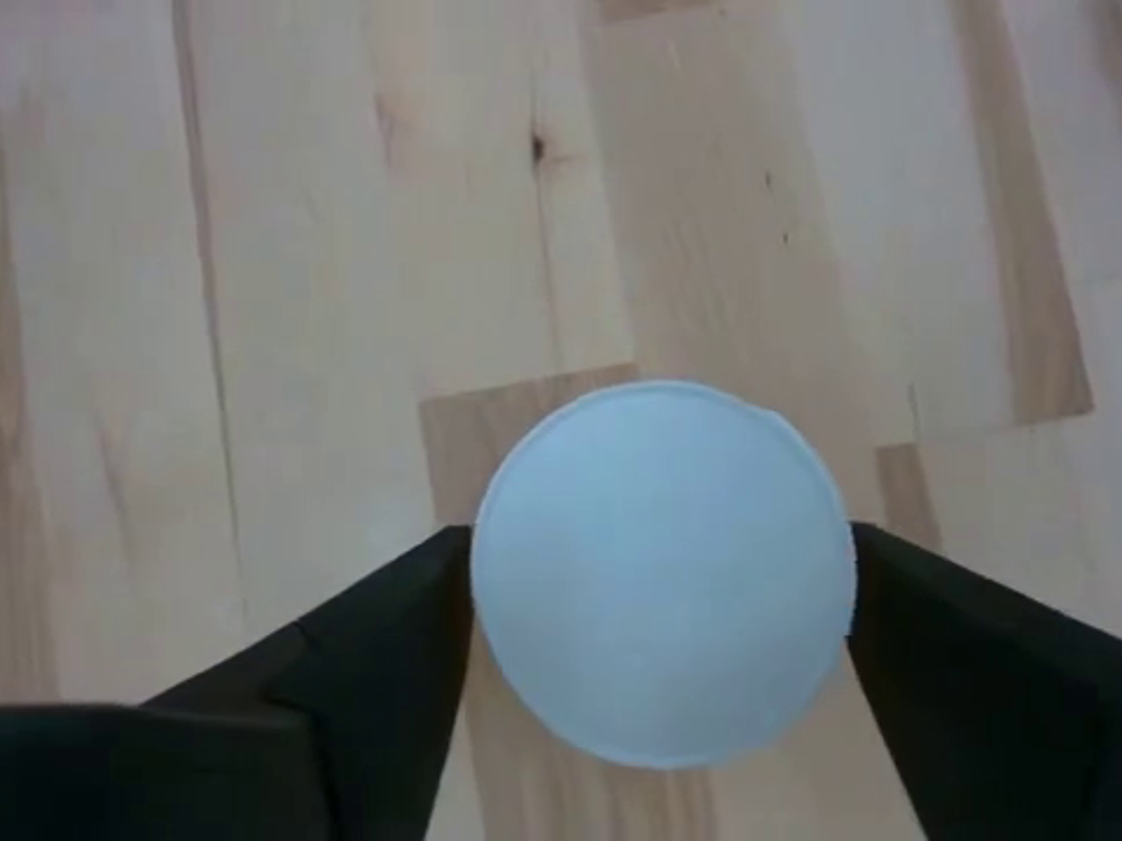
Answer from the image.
<question>Set the gripper width for the white cap at [667, 575]: how wide is it, in m? Number only.</question>
<answer>0.044</answer>
